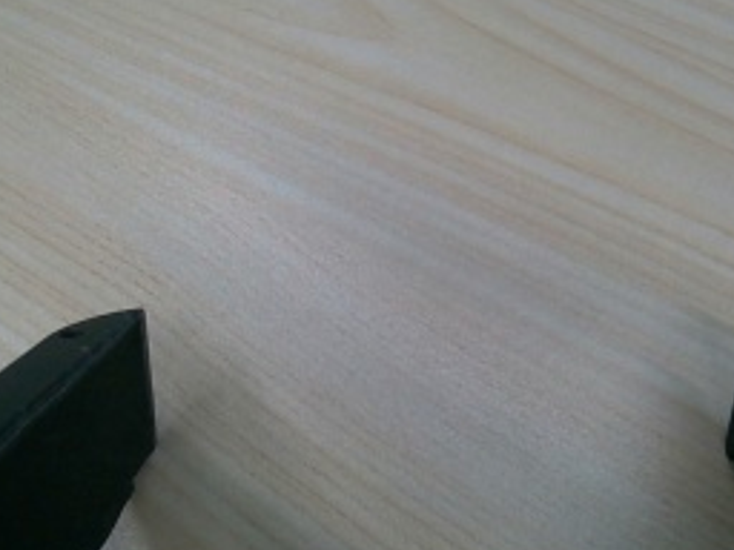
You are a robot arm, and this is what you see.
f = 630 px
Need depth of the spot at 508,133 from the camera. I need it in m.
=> 0.128 m.
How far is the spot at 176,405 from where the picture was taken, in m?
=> 0.102 m.
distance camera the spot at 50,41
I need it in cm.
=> Estimated at 14.2 cm.
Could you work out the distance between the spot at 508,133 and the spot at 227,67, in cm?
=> The distance is about 6.3 cm.
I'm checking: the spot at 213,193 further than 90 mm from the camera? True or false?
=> true
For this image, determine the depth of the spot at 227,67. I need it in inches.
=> I'd say 5.4 in.
